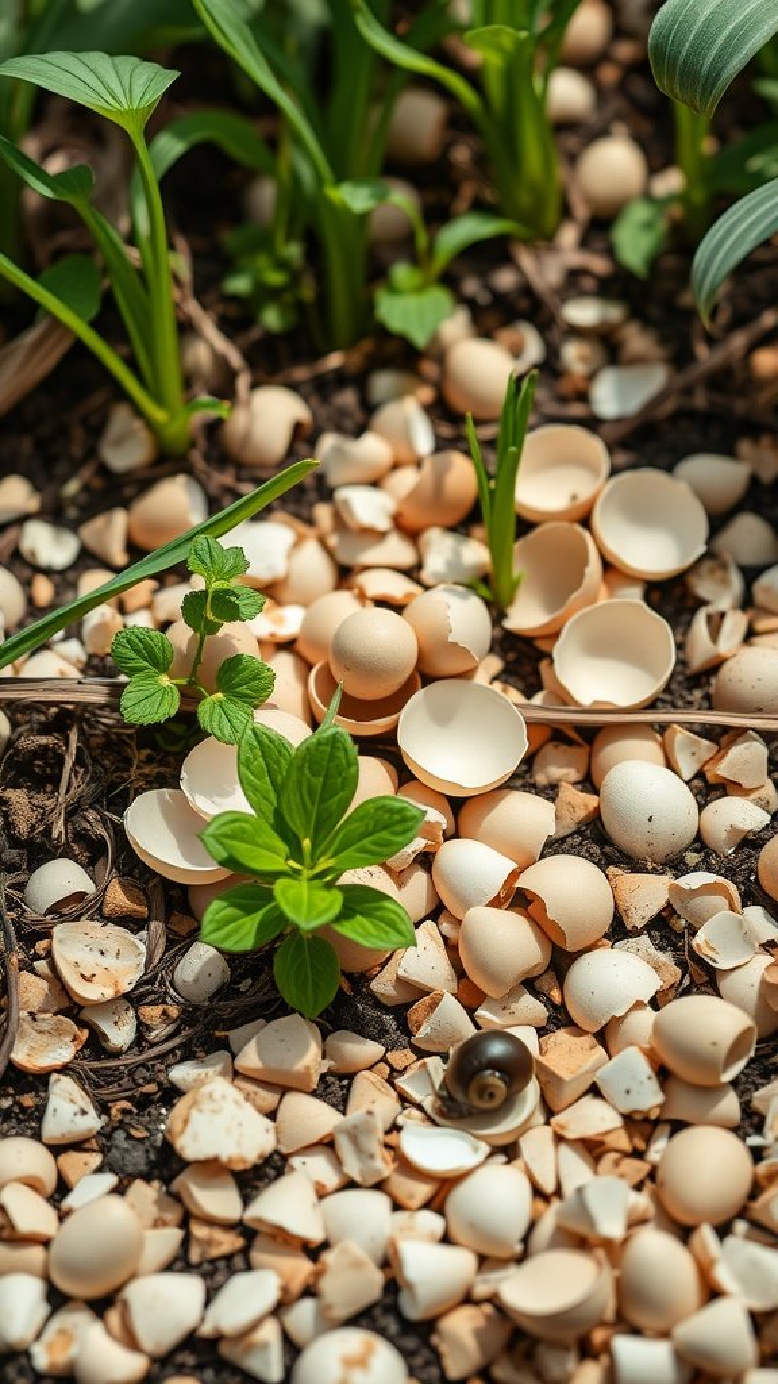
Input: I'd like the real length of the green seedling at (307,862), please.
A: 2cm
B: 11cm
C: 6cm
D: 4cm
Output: B
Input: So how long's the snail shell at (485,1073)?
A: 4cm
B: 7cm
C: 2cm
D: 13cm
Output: A
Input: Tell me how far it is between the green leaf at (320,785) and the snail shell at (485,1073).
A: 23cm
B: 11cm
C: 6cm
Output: B
